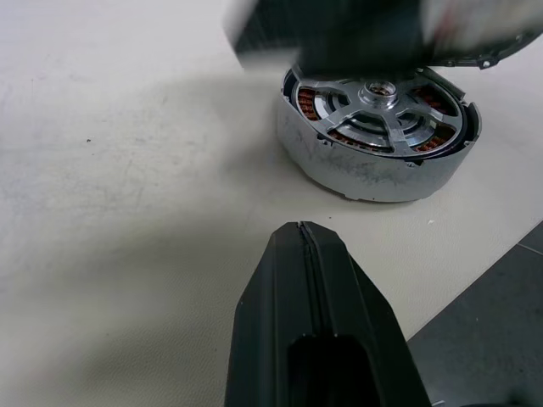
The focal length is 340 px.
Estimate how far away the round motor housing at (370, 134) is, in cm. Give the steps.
Actual size ≈ 8.2 cm
Edge pixels: (278, 134), (478, 134)
Size in the image = 478 - 278 = 200 px
Distance = focal length * actual size / size in the image = 340 * 8.2 / 200 = 13.9 cm
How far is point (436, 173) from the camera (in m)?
0.131
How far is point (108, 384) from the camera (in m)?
0.091
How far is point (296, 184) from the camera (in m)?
0.145
